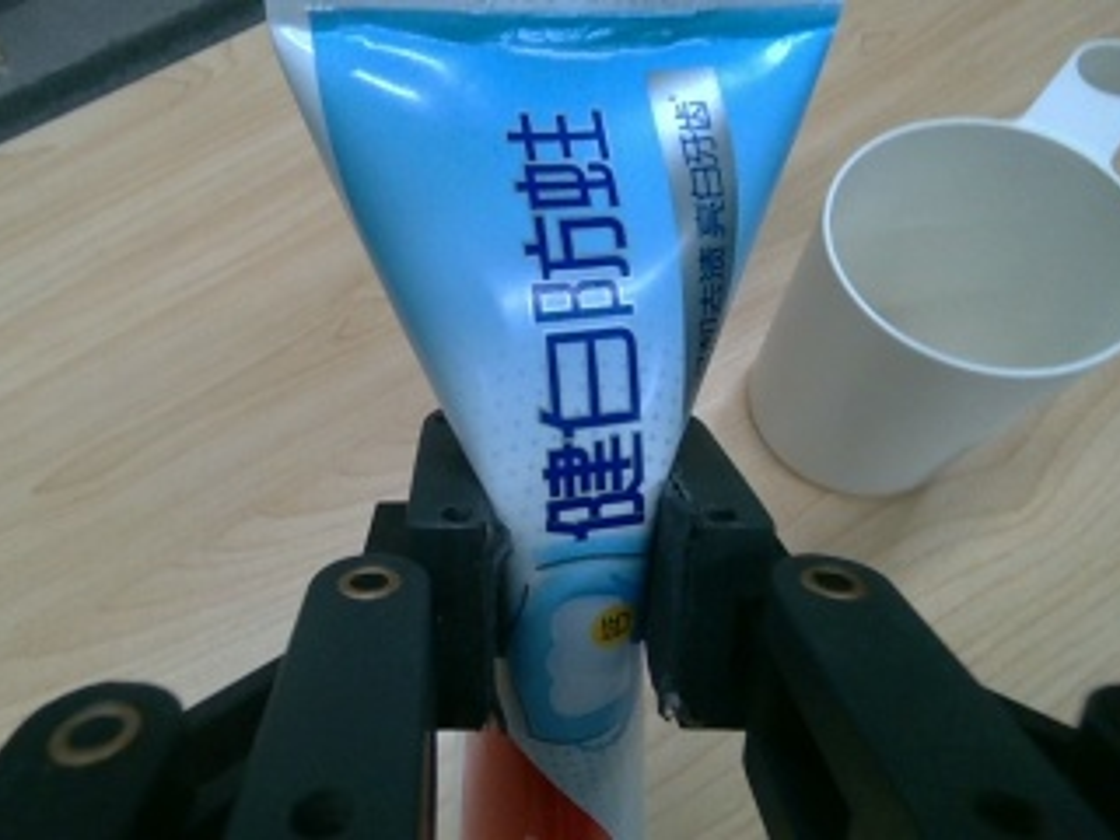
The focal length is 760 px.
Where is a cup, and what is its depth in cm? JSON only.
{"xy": [960, 299], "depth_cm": 23.6}
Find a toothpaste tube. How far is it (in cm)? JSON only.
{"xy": [561, 264], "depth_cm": 8.0}
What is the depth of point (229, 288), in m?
0.312
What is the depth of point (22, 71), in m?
1.286
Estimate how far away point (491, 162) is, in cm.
8.0
